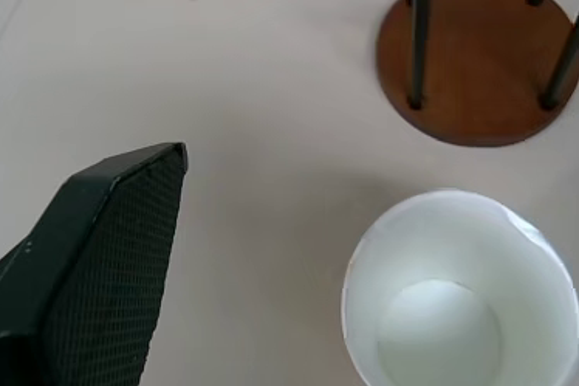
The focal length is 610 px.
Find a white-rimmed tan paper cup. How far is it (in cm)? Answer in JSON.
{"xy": [460, 307], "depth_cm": 26.7}
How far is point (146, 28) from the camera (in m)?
0.359
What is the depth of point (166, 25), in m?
0.359
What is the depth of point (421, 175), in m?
0.303
